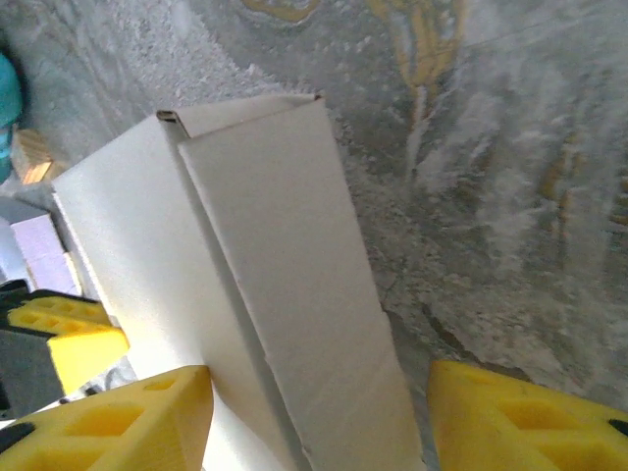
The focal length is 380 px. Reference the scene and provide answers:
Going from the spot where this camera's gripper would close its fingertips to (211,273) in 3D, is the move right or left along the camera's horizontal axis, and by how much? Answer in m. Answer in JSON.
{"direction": "left", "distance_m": 0.020}

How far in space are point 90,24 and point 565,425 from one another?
23.3cm

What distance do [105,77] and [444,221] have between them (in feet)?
0.60

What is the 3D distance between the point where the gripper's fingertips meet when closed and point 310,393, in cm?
1.5

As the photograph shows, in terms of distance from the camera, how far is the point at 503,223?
3.31 inches

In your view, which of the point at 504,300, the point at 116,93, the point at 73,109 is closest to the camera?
the point at 504,300

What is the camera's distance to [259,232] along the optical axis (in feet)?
0.23

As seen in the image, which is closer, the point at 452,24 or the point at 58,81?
the point at 452,24

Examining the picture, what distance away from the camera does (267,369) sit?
2.93 inches

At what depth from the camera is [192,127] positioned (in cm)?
6.6

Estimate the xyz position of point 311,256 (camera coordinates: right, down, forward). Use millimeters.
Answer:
(-1, 4, 78)

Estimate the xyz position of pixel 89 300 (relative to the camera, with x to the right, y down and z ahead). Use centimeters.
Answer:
(-14.8, 4.3, 25.0)

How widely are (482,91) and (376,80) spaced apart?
2.6 cm

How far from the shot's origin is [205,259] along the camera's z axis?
2.77 inches

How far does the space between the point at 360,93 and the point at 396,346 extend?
0.246 feet

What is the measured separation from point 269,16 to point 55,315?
208mm

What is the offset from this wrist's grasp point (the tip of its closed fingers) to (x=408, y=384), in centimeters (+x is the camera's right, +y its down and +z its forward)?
(2.8, 1.1, 2.7)

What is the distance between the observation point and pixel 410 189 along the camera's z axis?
0.318 feet

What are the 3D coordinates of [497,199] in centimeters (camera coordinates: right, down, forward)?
(4.0, -0.8, 8.3)

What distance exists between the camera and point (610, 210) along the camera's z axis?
0.230ft

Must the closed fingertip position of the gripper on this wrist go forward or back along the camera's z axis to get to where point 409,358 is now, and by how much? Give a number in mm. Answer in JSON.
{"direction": "forward", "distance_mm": 23}

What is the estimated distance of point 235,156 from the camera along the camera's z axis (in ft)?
0.22

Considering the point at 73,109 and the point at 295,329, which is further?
the point at 73,109

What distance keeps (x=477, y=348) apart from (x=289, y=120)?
74mm

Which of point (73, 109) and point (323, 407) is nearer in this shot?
point (323, 407)

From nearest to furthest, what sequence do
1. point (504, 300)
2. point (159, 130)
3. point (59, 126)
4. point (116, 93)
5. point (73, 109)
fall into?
point (159, 130) → point (504, 300) → point (116, 93) → point (73, 109) → point (59, 126)

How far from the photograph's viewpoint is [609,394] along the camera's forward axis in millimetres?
81
